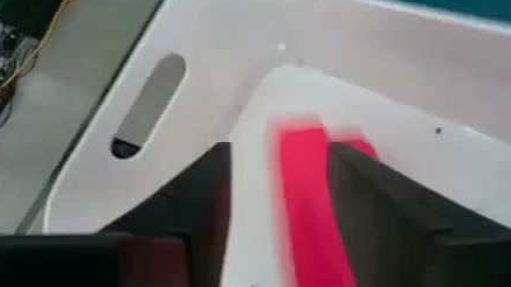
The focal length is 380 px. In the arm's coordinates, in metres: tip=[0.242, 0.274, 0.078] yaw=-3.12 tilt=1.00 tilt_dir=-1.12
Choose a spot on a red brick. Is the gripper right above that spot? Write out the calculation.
Red brick: pixel (312, 214)
Where the gripper would land: (369, 211)
Error right in the image ≈ -0.008 m
Error up in the image ≈ -0.008 m
Image right, in the arm's axes = (cos(yaw), sin(yaw)) = (cos(-3.12), sin(-3.12)) = (-1.000, -0.022)
Image up, in the arm's axes = (-sin(yaw), cos(yaw)) = (0.022, -1.000)
Move = error right × image right + error up × image up = -0.008 × (-1.000, -0.022) + (-0.008) × (0.022, -1.000) = (0.008, 0.008) m
New position = tip + move = (0.242, 0.274) + (0.008, 0.008) = (0.250, 0.282) m
Distance to move = √(0.008² + 0.008²) = 0.011 m
Lined up (within 0.02 m)? 0.011 < 0.02, so yes
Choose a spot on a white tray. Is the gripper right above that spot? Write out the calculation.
White tray: pixel (226, 34)
Where the gripper would land: (369, 211)
Error right in the image ≈ -0.037 m
Error up in the image ≈ 0.076 m
Image right, in the arm's axes = (cos(yaw), sin(yaw)) = (cos(-3.12), sin(-3.12)) = (-1.000, -0.022)
Image up, in the arm's axes = (-sin(yaw), cos(yaw)) = (0.022, -1.000)
Move = error right × image right + error up × image up = -0.037 × (-1.000, -0.022) + 0.076 × (0.022, -1.000) = (0.039, -0.075) m
New position = tip + move = (0.242, 0.274) + (0.039, -0.075) = (0.281, 0.199) m
Distance to move = √(0.039² + (-0.075)²) = 0.085 m
Lined up (within 0.02 m)? 0.085 ≥ 0.02, so no
